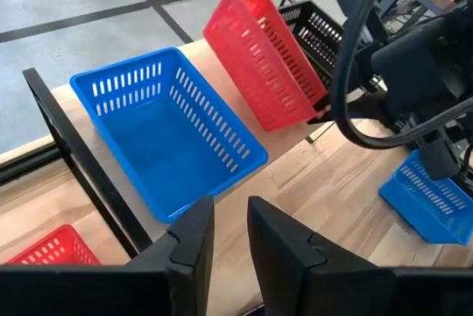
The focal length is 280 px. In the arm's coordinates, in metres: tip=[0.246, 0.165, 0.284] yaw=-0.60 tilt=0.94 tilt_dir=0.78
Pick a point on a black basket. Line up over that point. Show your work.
Black basket: pixel (318, 25)
Where the gripper would land: (156, 298)
Gap right in the picture: about 0.184 m
Gap up in the picture: about 0.354 m
Picture right, in the arm's axes = (cos(yaw), sin(yaw)) = (cos(-0.60), sin(-0.60)) = (0.825, -0.565)
Picture up, in the arm's axes = (-sin(yaw), cos(yaw)) = (0.565, 0.825)
Move = gap right * picture right + gap up * picture up = 0.184 * (0.825, -0.565) + 0.354 * (0.565, 0.825) = (0.352, 0.188) m
Target = tip + move = (0.246, 0.165) + (0.352, 0.188) = (0.598, 0.353) m
Length of the move = sqrt(0.352^2 + 0.188^2) = 0.399 m
Lined up to begin with (within 0.02 m)? 0.399 >= 0.02, so no
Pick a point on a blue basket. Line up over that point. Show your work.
Blue basket: pixel (168, 140)
Where the gripper would land: (156, 298)
Gap right in the picture: about -0.016 m, ignoring height (the point only appears right of the landing spot because of the viewpoint)
Gap up in the picture: about 0.137 m
Picture right, in the arm's axes = (cos(yaw), sin(yaw)) = (cos(-0.60), sin(-0.60)) = (0.825, -0.565)
Picture up, in the arm's axes = (-sin(yaw), cos(yaw)) = (0.565, 0.825)
Move = gap right * picture right + gap up * picture up = -0.016 * (0.825, -0.565) + 0.137 * (0.565, 0.825) = (0.064, 0.122) m
Target = tip + move = (0.246, 0.165) + (0.064, 0.122) = (0.310, 0.287) m
Length of the move = sqrt(0.064^2 + 0.122^2) = 0.138 m
Lined up to begin with (within 0.02 m)? 0.138 >= 0.02, so no
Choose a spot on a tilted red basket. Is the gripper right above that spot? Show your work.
Tilted red basket: pixel (264, 61)
Where the gripper would land: (156, 298)
Gap right in the picture: about 0.069 m
Gap up in the picture: about 0.204 m
Picture right, in the arm's axes = (cos(yaw), sin(yaw)) = (cos(-0.60), sin(-0.60)) = (0.825, -0.565)
Picture up, in the arm's axes = (-sin(yaw), cos(yaw)) = (0.565, 0.825)
Move = gap right * picture right + gap up * picture up = 0.069 * (0.825, -0.565) + 0.204 * (0.565, 0.825) = (0.172, 0.129) m
Target = tip + move = (0.246, 0.165) + (0.172, 0.129) = (0.418, 0.294) m
Length of the move = sqrt(0.172^2 + 0.129^2) = 0.215 m
Lined up (within 0.02 m)? 0.215 >= 0.02, so no
